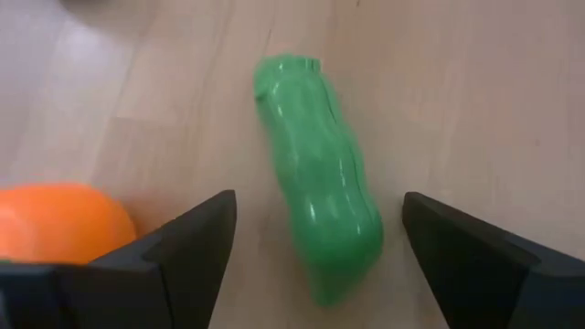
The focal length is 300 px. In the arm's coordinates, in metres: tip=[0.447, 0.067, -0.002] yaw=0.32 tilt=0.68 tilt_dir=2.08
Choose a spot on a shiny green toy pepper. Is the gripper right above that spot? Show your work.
Shiny green toy pepper: at (320, 174)
Going straight down, the gripper lands at: (319, 211)
Offset right in the picture ≈ 0.002 m
Offset up in the picture ≈ 0.008 m
Picture right, in the arm's axes = (cos(yaw), sin(yaw)) = (cos(0.32), sin(0.32)) = (0.949, 0.315)
Picture up, in the arm's axes = (-sin(yaw), cos(yaw)) = (-0.315, 0.949)
Move = offset right * picture right + offset up * picture up = 0.002 * (0.949, 0.315) + 0.008 * (-0.315, 0.949) = (-0.001, 0.008) m
Target = tip + move = (0.447, 0.067) + (-0.001, 0.008) = (0.446, 0.075) m
Length of the move = sqrt((-0.001)^2 + 0.008^2) = 0.008 m
Lined up (within 0.02 m)? 0.008 < 0.02, so yes
